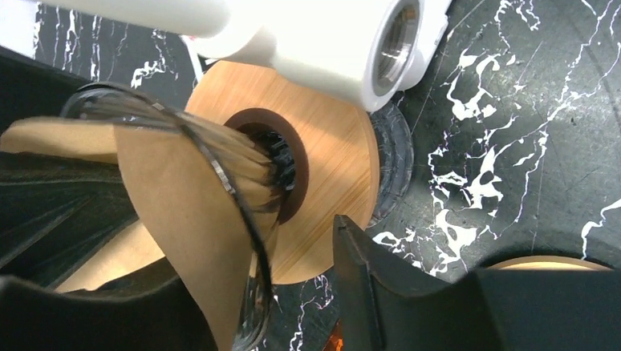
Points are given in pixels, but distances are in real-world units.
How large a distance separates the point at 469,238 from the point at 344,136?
0.13 metres

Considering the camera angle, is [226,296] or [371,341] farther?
[226,296]

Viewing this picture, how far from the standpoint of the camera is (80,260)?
0.448 ft

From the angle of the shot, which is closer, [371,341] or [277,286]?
[371,341]

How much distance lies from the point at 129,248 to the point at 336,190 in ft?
0.31

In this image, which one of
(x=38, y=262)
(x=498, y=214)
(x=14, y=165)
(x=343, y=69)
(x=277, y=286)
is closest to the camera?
(x=343, y=69)

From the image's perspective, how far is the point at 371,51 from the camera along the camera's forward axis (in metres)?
0.08

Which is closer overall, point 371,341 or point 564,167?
point 371,341

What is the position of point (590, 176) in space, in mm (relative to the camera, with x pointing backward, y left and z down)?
(-193, -155, 1)

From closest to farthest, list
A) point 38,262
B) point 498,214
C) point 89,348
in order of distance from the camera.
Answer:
point 89,348, point 38,262, point 498,214

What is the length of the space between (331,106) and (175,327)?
0.11m

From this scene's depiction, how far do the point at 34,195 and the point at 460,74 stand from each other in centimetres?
22.7

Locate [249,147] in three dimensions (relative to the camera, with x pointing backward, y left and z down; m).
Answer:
(-0.160, 0.028, -0.013)

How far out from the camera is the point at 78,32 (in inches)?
17.09

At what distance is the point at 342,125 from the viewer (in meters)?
0.15

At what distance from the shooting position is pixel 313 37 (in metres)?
0.09

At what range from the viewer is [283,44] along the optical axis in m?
0.09

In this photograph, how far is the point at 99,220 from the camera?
0.14 metres

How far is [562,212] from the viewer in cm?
20.2

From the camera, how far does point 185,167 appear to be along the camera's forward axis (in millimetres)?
97

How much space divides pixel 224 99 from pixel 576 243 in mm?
213

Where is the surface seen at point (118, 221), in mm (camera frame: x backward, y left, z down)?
(-146, 82, 20)

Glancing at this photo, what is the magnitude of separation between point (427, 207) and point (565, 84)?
10.6 centimetres
